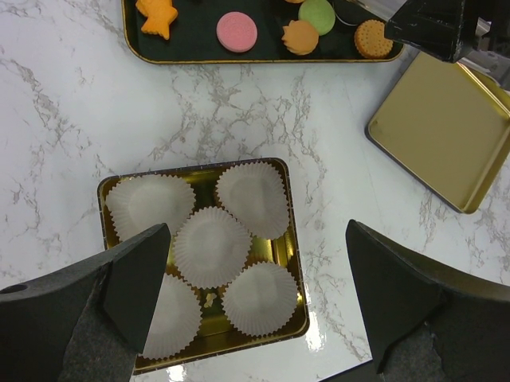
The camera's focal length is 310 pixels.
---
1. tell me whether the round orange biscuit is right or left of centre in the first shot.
Right
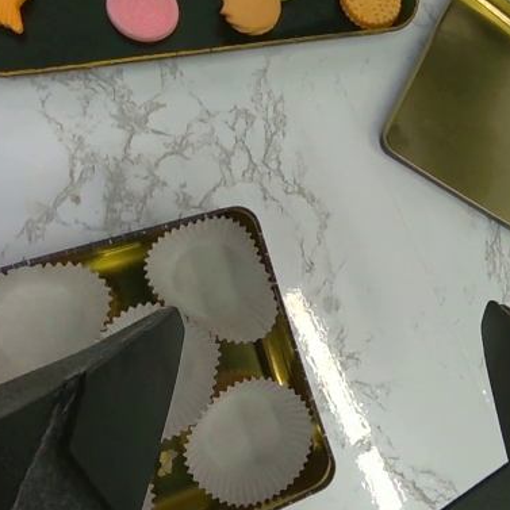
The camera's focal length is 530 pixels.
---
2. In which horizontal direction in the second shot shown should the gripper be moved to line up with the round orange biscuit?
Right
